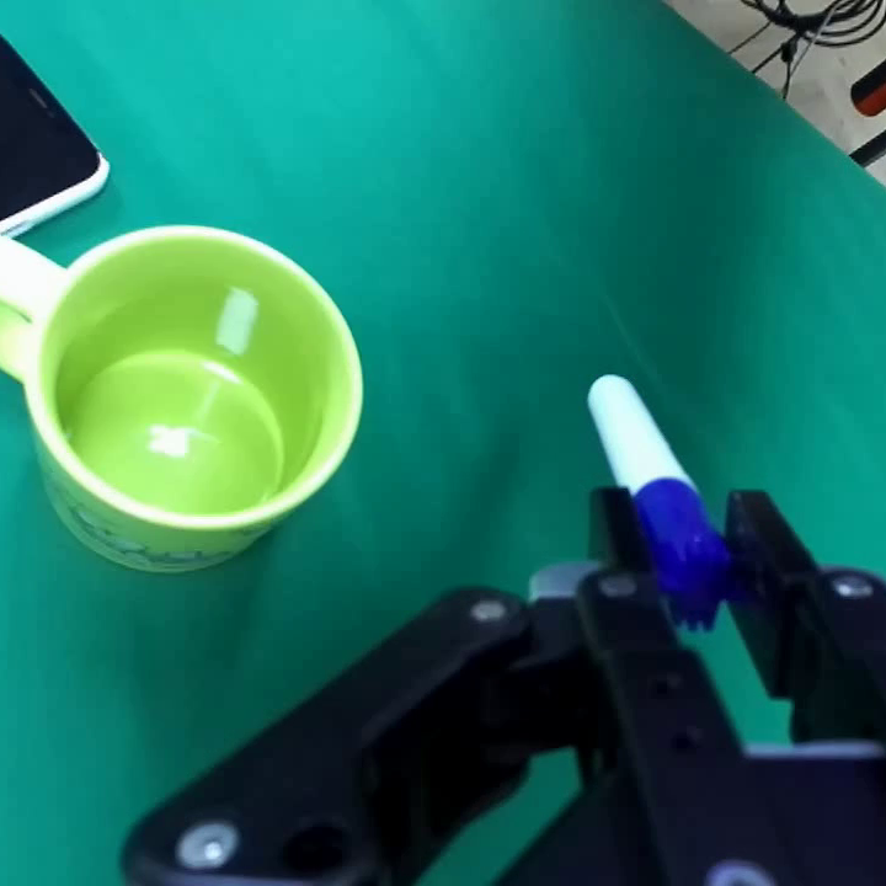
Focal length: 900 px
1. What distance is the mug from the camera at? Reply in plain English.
About 293 millimetres from the camera.
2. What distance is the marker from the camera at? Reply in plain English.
About 204 millimetres from the camera.
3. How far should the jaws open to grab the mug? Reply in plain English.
Probably around 82 millimetres.
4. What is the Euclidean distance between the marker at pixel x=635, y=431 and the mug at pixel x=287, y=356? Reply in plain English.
Roughly 138 millimetres.
